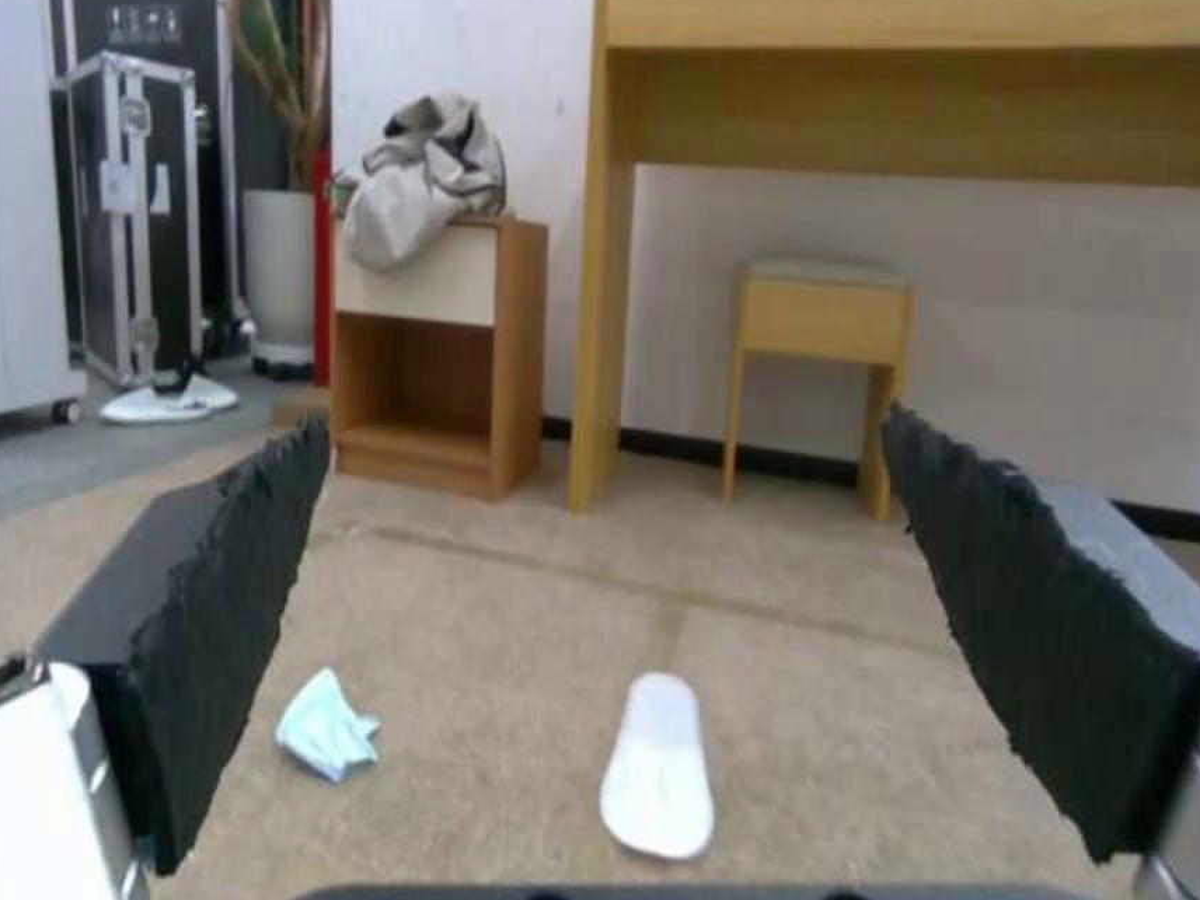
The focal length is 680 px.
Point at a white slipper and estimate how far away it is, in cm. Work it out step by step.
Pixel: (653, 789)
Opposite edges: (609, 766), (704, 766)
Span in the image = 704 - 609 = 95 px
True span: about 9.9 cm
Depth = focal length * true span / span in the image = 680 * 9.9 / 95 = 70.9 cm
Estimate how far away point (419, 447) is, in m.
1.453
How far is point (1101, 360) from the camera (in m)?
1.480
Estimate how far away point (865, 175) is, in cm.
156.7
